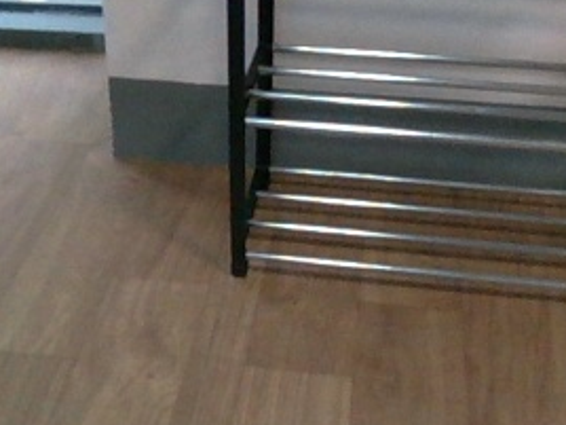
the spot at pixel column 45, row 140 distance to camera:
1.167 metres
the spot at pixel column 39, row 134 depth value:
1.184 metres
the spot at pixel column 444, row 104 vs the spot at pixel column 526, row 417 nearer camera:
The spot at pixel column 526, row 417
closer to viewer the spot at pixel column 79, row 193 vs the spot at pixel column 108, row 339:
The spot at pixel column 108, row 339
